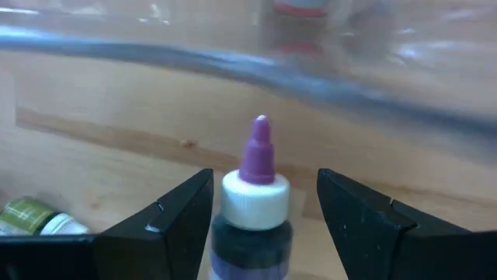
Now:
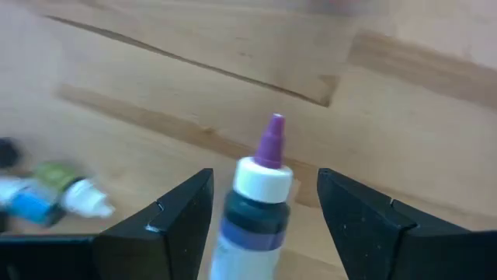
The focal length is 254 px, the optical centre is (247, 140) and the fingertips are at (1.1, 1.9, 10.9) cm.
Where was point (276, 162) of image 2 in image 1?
[269, 176]
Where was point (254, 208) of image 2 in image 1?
[247, 239]
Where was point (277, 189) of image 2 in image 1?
[273, 210]
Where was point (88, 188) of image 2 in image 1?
[66, 224]
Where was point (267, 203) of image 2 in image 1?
[262, 230]
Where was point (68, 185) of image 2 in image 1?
[43, 223]
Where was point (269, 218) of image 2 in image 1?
[267, 249]
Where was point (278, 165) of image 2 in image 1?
[271, 180]
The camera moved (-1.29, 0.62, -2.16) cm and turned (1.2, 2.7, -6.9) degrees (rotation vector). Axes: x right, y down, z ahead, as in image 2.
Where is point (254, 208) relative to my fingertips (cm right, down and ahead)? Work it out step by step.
In image 1: (247, 239)
Lens distortion: small
With the camera's turn undone = (247, 239) rotated by (-1.2, -2.7, 6.9) degrees = (223, 244)
Disparity in y = 244 - 208 = 36 px
Pixels from centre = 244 - 140 = 104 px
Depth = (focal length * move down - pixels from centre * move ahead) / disparity = (254 * 0.62 - 104 * (-2.16)) / 36 = (157.48 - (-224.64)) / 36 = 382.12 / 36 = 10.6 cm
Right of the camera = (x - centre x) * depth / focal length = (254 - 247) * 10.6 / 254 = 0.3 cm
Down from the camera = (y - centre y) * depth / focal length = (208 - 140) * 10.6 / 254 = 2.8 cm
From the fingertips = (right, down, depth) - fingertips = (0.3, 2.8, 10.6) - (1.1, 1.9, 10.9) = (-0.8, 0.9, -0.3) cm
Would the fingertips close on that exact spot? yes
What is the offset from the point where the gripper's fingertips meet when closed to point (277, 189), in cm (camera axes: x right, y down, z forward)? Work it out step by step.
In image 1: (273, 210)
Lens distortion: small
With the camera's turn undone = (273, 210) rotated by (-1.2, -2.7, 6.9) degrees = (252, 217)
Disparity in y = 217 - 189 = 28 px
Pixels from centre = 217 - 140 = 77 px
Depth = (focal length * move down - pixels from centre * move ahead) / disparity = (254 * 0.62 - 77 * (-2.16)) / 28 = (157.48 - (-166.32)) / 28 = 323.8 / 28 = 11.6 cm
Right of the camera = (x - centre x) * depth / focal length = (277 - 247) * 11.6 / 254 = 1.4 cm
Down from the camera = (y - centre y) * depth / focal length = (189 - 140) * 11.6 / 254 = 2.2 cm
From the fingertips = (right, down, depth) - fingertips = (1.4, 2.2, 11.6) - (1.1, 1.9, 10.9) = (0.3, 0.3, 0.7) cm
Would the fingertips close on that exact spot? yes
